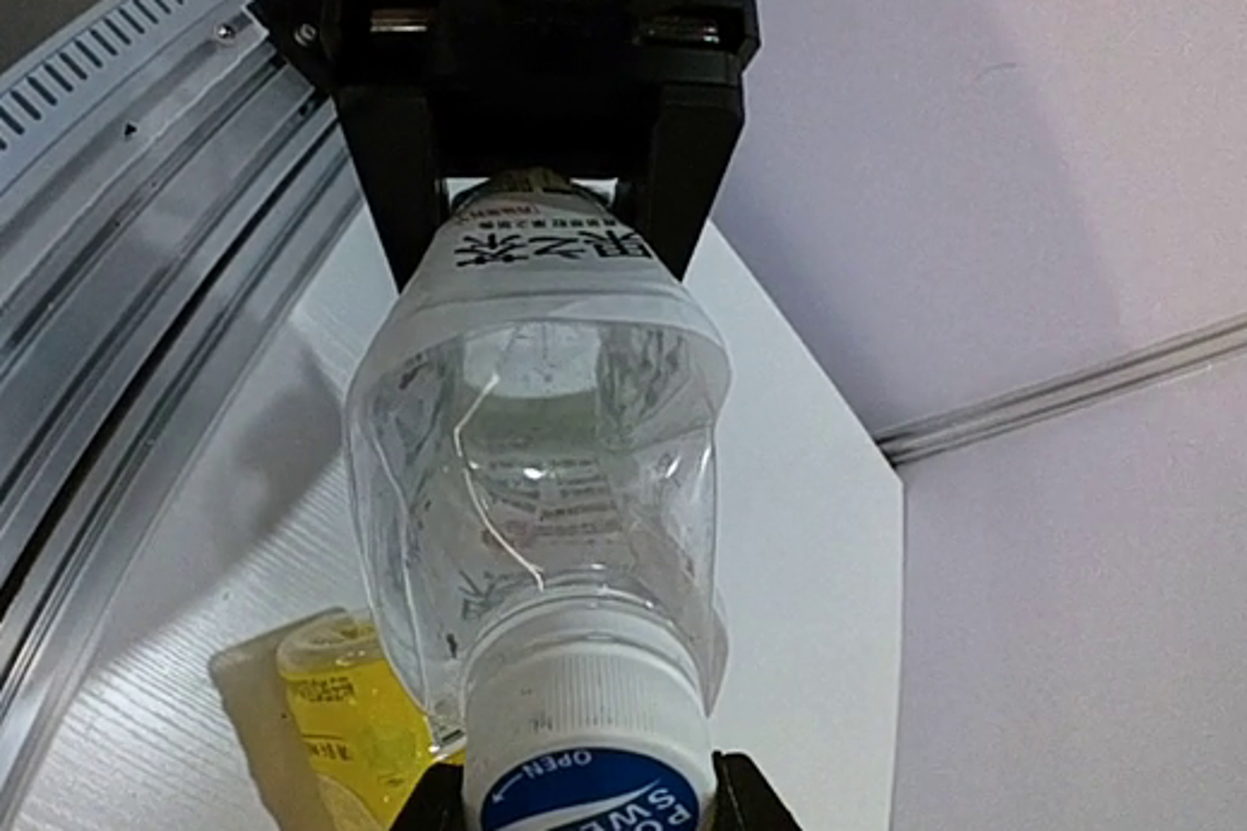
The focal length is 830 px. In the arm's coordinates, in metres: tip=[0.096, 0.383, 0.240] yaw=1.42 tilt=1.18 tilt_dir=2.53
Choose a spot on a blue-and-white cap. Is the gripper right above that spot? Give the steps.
Blue-and-white cap: pixel (587, 815)
Going straight down, the gripper lands at: (64, 750)
Gap right in the picture: about -0.010 m, after correcting for the viewing angle (in raw pixels, the point is right of the landing spot)
Gap up in the picture: about -0.003 m
Picture right, in the arm's axes = (cos(yaw), sin(yaw)) = (cos(1.42), sin(1.42)) = (0.150, 0.989)
Picture up, in the arm's axes = (-sin(yaw), cos(yaw)) = (-0.989, 0.150)
Move = gap right * picture right + gap up * picture up = -0.010 * (0.150, 0.989) + (-0.003) * (-0.989, 0.150) = (0.001, -0.010) m
New position = tip + move = (0.096, 0.383) + (0.001, -0.010) = (0.097, 0.373) m
Distance to move = sqrt(0.001^2 + (-0.010)^2) = 0.010 m
Lined up (within 0.02 m)? 0.010 < 0.02, so yes
